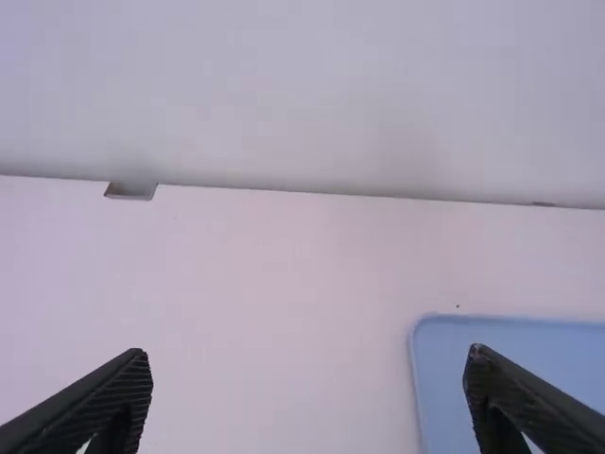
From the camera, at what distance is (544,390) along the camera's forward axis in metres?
0.067

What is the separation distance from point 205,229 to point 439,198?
1.065ft

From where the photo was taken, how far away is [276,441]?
315mm

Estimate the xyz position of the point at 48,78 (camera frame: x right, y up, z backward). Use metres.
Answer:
(-0.289, 0.172, -0.415)

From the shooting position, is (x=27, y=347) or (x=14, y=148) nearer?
(x=27, y=347)

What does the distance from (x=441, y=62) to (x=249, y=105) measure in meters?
0.214

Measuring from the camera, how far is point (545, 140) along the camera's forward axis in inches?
17.57

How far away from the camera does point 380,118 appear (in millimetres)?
435

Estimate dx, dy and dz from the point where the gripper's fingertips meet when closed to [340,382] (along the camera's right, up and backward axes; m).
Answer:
(0.034, -0.107, -0.253)

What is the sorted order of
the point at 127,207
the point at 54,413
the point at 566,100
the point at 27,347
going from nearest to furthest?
the point at 54,413
the point at 27,347
the point at 566,100
the point at 127,207

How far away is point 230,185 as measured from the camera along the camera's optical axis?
20.84 inches

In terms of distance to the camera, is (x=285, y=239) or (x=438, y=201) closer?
(x=285, y=239)

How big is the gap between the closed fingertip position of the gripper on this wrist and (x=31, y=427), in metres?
0.057

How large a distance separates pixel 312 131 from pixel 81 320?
0.328 metres

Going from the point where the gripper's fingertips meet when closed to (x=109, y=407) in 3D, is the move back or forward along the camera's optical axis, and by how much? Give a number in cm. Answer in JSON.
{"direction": "back", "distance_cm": 1.9}

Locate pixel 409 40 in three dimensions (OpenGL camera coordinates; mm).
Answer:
(105, 190, -366)

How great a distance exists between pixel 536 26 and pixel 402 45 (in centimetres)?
12.5

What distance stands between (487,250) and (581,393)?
173 millimetres

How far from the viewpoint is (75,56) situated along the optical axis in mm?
394

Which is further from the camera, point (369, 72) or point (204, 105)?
point (204, 105)

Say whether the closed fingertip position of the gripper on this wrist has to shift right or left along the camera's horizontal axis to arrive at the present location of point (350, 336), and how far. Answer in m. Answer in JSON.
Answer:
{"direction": "right", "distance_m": 0.047}

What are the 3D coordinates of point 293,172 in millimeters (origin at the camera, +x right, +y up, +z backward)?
(-14, 80, -505)

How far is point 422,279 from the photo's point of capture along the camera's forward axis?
16.72 inches

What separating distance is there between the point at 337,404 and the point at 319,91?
12.70 inches

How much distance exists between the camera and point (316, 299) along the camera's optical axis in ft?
1.322

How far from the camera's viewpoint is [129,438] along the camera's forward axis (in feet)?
0.277

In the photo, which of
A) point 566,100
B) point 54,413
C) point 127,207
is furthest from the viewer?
point 127,207
